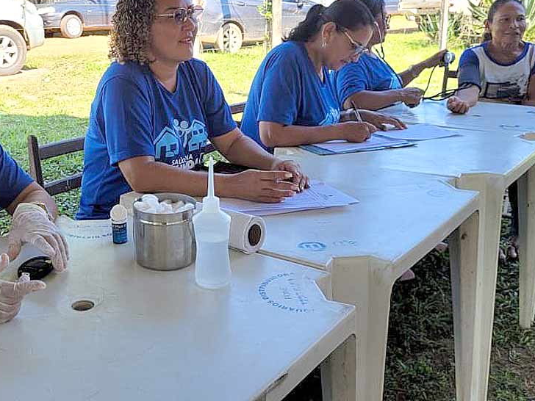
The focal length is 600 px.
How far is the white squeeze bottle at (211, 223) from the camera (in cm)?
112.8
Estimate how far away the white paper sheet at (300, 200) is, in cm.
159.9
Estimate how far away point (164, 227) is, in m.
1.212
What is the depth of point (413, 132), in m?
2.510
